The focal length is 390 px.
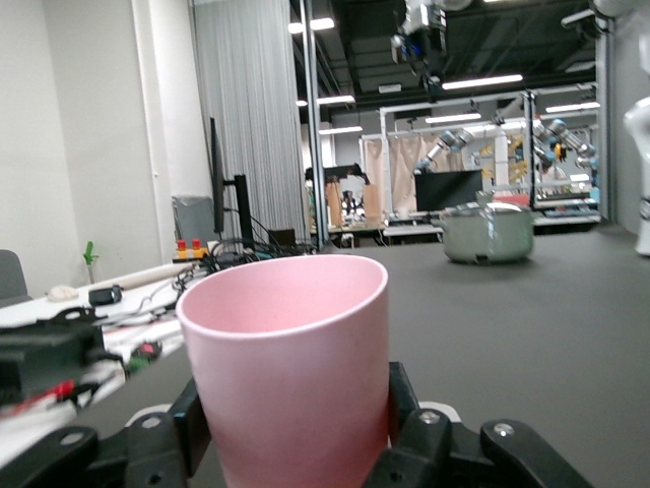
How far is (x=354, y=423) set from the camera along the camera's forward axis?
11.2 cm

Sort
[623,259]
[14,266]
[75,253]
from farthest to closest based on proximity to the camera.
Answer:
[75,253]
[14,266]
[623,259]

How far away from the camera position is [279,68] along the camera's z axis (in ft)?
9.222

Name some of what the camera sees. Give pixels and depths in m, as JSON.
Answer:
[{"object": "pink cup", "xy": [289, 345], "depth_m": 0.096}]

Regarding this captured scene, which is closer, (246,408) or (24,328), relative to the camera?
(246,408)

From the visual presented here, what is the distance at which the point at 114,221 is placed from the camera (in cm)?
257.8

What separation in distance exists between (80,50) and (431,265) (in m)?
2.651

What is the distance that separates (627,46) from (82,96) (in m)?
2.889

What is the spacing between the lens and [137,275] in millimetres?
1418

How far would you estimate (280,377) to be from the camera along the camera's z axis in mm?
99

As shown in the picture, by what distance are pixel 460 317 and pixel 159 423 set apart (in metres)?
0.570

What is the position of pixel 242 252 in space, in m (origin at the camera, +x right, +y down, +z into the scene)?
(-0.292, 0.015, 1.338)

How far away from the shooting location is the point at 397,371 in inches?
5.76

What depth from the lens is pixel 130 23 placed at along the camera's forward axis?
2.418m

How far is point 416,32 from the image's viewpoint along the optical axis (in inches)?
33.58

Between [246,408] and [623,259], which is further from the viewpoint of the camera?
[623,259]

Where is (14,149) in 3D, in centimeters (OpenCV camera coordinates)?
(-178.3, -55.8, 221.9)

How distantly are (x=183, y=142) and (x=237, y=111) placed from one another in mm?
484
